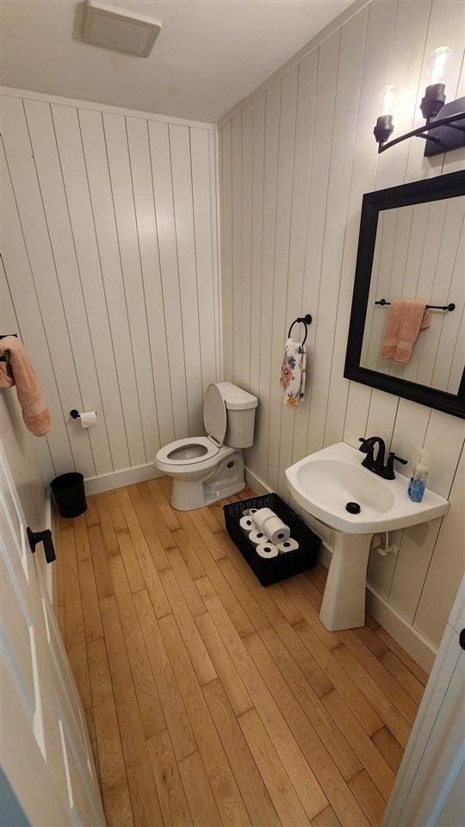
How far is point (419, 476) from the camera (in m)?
1.310
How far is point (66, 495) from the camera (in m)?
2.438
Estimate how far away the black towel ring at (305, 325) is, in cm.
182.5
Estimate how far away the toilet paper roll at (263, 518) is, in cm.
209.0
